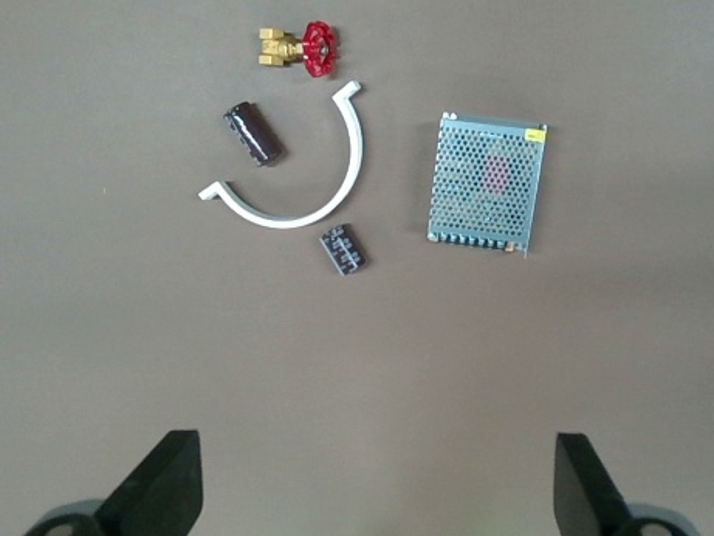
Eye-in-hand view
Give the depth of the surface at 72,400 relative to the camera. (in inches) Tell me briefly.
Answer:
About 29.3 in.
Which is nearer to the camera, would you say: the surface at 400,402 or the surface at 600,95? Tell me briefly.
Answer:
That would be the surface at 600,95.
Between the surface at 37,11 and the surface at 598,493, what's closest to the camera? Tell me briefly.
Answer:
The surface at 598,493 is nearer.
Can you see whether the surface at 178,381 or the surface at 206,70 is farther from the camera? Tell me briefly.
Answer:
The surface at 178,381 is further away.
